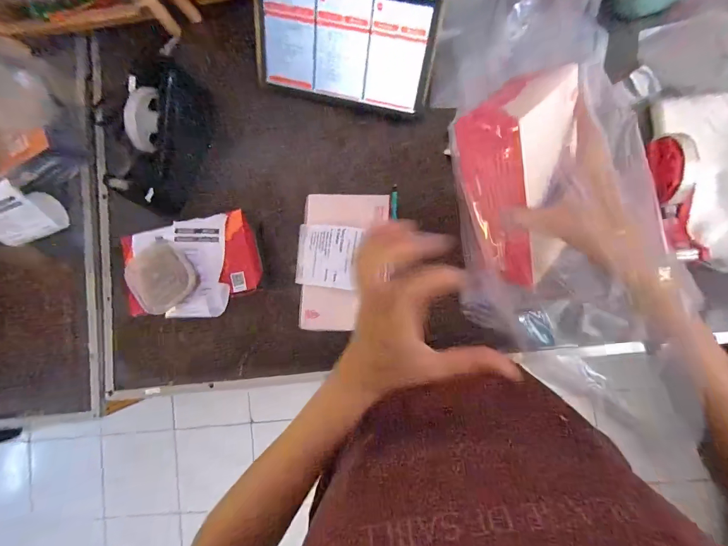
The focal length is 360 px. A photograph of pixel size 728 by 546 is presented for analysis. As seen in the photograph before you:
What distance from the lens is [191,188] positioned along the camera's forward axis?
1.786 feet

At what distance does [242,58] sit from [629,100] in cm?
54.7

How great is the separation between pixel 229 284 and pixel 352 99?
32.1cm

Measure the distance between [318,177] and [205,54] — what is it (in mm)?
228

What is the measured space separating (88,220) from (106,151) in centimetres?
11.3

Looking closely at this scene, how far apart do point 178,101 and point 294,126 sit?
0.164 m

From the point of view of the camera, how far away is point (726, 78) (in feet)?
1.702

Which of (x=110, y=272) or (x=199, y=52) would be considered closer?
(x=199, y=52)

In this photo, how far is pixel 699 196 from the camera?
47.4 centimetres

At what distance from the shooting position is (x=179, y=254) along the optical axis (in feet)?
1.467

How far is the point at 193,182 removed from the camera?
54.5 cm

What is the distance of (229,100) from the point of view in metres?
0.547

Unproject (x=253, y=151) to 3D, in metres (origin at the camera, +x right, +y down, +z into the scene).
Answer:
(-0.175, -0.193, 0.573)

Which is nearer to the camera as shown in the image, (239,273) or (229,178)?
(239,273)

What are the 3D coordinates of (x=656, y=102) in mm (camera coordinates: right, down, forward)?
(392, -229, 485)

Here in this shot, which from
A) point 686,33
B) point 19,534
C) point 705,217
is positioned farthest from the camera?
point 19,534

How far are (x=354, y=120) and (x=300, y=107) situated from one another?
89mm

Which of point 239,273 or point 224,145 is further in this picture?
point 224,145

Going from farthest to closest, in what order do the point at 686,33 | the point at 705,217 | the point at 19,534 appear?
the point at 19,534, the point at 686,33, the point at 705,217

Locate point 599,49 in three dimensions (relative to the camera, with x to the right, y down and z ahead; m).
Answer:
(0.322, -0.305, 0.494)

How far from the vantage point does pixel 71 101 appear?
0.549 meters

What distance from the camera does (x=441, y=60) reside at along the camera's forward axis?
54.9 centimetres

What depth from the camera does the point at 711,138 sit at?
0.455 m
